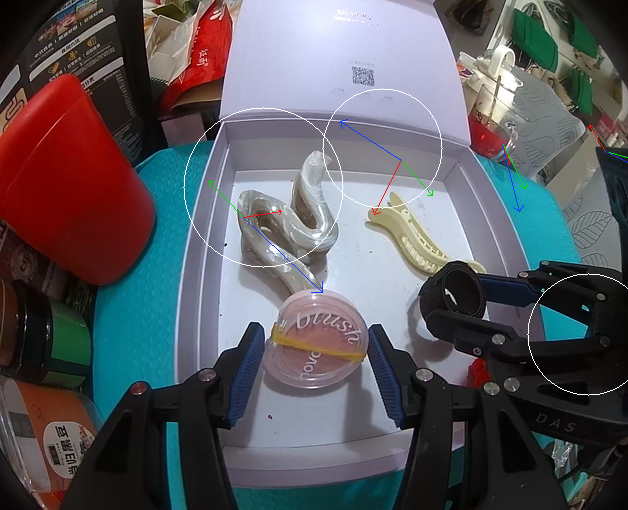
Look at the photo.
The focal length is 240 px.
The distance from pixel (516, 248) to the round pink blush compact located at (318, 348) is 16.7 cm.
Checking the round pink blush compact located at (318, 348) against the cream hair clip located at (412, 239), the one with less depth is the round pink blush compact.
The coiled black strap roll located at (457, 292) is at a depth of 13.9 cm.
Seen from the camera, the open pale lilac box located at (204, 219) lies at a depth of 13.0 cm.
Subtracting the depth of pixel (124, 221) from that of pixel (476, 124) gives 11.1 cm.
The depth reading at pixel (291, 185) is 19.8 cm.
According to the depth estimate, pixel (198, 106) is 17.2 cm from the camera.
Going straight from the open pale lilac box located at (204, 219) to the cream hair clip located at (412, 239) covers 14.4 cm.
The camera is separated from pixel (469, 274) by 13.2 cm.
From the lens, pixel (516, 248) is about 13.8 cm away.
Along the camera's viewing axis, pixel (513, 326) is 13.7 cm out.
